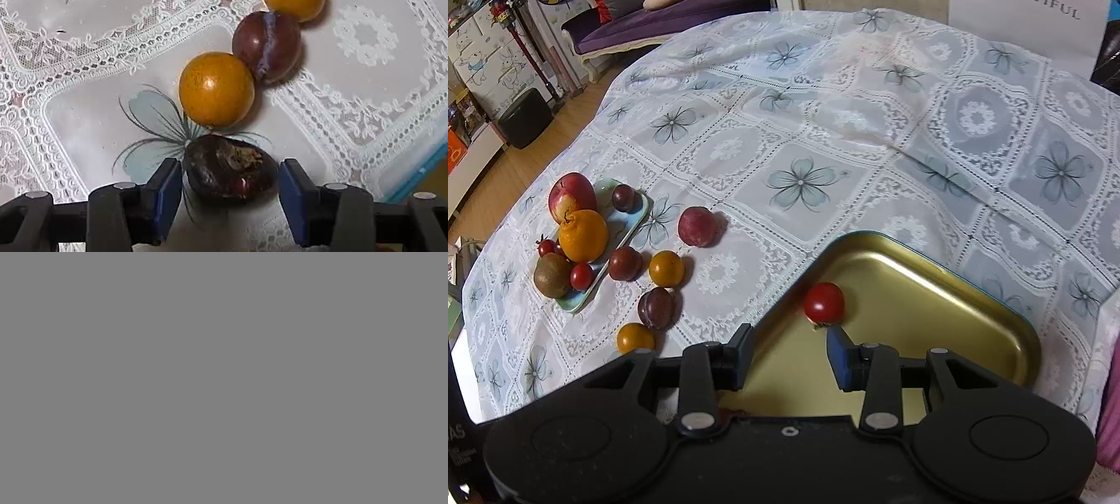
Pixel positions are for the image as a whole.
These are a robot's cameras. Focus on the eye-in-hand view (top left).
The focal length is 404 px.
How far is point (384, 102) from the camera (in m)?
0.229
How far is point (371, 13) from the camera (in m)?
0.257
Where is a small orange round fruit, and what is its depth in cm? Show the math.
Position in the image: (217, 89)
Endpoints: (177, 90), (255, 90)
Size in pixels = 255 - 177 = 78 px
Physical size ≈ 3.8 cm
Distance from the camera = focal length * physical size / size in pixels = 404 * 3.8 / 78 = 19.7 cm
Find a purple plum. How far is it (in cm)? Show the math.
Position in the image: (267, 45)
Endpoints: (246, 15), (293, 71)
Size in pixels = sqrt((293 - 246)^2 + (71 - 15)^2) = 73 px
Physical size ≈ 3.9 cm
Distance from the camera = focal length * physical size / size in pixels = 404 * 3.9 / 73 = 21.6 cm
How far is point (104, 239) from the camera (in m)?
0.074
